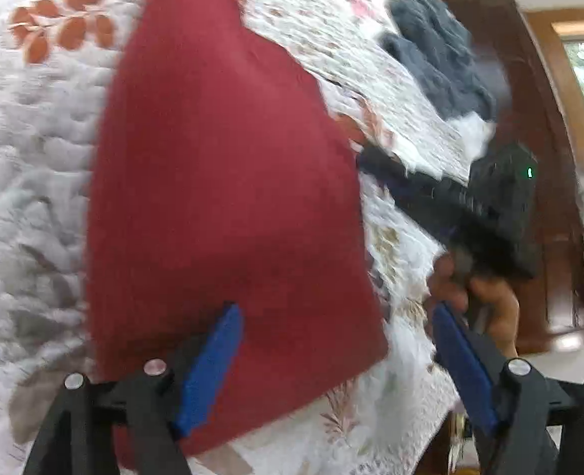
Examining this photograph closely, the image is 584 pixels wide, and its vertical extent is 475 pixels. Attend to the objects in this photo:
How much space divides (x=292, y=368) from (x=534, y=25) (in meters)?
1.85

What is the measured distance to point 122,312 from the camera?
0.13 m

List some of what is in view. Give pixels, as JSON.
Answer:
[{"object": "folded red garment", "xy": [225, 200]}]

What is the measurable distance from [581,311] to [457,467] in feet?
2.78

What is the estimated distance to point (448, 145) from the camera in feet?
2.44

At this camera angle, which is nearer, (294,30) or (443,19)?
(294,30)

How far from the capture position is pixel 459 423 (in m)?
0.96

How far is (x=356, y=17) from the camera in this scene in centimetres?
43.4

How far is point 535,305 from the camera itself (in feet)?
3.04

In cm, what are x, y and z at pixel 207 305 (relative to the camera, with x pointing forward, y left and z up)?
(16.5, 4.8, -3.7)

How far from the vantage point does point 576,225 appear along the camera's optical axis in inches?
33.63

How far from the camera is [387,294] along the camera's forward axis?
0.37m

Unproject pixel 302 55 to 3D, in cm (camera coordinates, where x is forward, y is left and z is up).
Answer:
(30.3, -0.5, 20.2)

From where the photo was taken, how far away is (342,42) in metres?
0.37

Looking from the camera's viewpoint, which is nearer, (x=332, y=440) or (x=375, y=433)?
(x=332, y=440)

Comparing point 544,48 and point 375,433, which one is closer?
point 375,433

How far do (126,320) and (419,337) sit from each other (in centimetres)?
44.8

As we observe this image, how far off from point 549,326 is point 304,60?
1303 millimetres
